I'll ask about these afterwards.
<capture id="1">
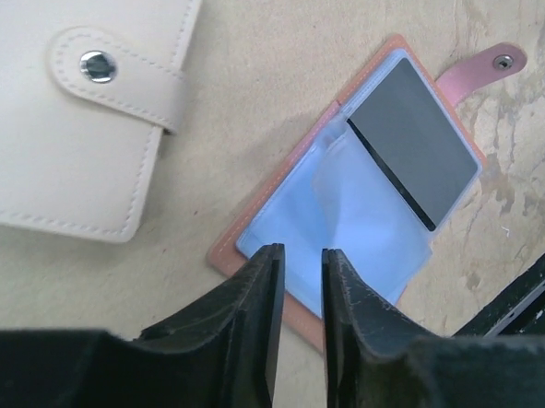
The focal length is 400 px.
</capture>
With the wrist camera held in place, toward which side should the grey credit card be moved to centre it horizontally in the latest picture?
Left

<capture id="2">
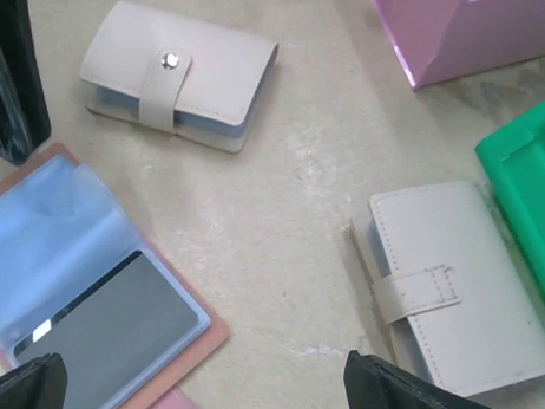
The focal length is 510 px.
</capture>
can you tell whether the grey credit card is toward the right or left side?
Left

